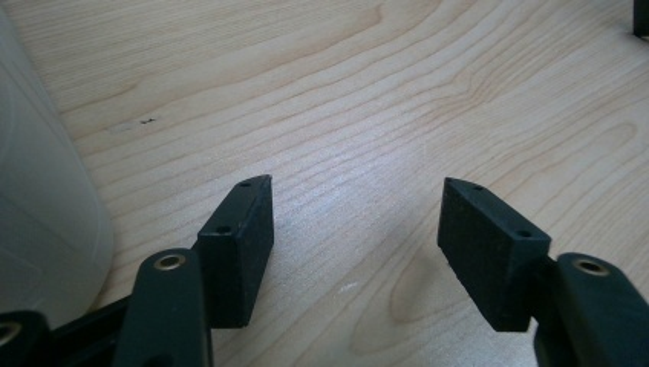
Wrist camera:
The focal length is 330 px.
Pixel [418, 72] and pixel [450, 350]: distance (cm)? About 11.9cm
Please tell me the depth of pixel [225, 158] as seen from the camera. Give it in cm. About 12.1cm
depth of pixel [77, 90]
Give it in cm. About 12.9cm
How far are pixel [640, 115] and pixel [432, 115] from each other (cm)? About 10.9cm
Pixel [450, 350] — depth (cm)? About 9.6cm
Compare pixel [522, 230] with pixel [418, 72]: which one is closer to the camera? Pixel [522, 230]
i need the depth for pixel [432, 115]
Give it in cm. About 14.4cm
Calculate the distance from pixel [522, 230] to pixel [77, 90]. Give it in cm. About 15.8cm
